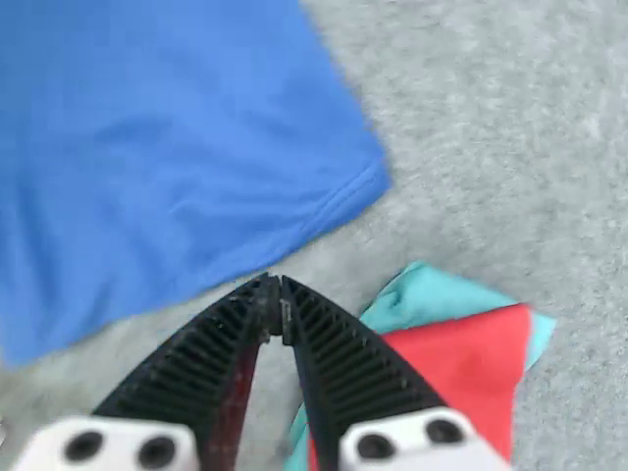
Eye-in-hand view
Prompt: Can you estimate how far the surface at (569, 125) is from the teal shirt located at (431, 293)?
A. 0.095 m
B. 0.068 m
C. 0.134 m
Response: C

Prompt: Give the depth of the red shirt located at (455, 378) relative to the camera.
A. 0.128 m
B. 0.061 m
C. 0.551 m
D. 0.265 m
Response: D

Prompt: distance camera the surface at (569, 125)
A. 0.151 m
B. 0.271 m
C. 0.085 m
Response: B

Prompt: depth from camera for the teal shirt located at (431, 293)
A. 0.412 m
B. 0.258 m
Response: B

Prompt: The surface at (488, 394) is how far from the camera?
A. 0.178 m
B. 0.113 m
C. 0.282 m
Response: C

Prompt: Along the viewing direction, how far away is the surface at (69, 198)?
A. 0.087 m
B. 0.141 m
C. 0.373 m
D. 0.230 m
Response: D

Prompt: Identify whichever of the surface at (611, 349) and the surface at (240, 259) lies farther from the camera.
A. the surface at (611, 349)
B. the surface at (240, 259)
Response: A

